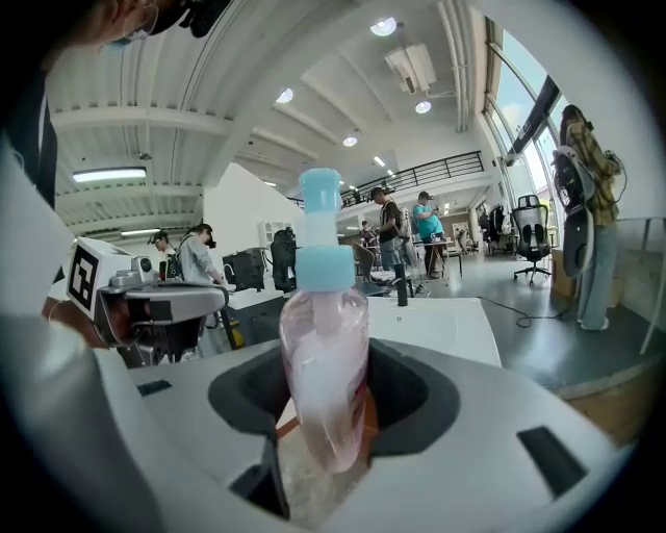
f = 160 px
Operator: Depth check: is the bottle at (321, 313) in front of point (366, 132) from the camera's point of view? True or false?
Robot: True.
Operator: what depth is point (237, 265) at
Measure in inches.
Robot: 95.5in.
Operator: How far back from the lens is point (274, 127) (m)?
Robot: 4.520m.
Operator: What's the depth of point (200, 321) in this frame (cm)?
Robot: 14.7cm.
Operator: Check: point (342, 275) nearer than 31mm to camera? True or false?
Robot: False.
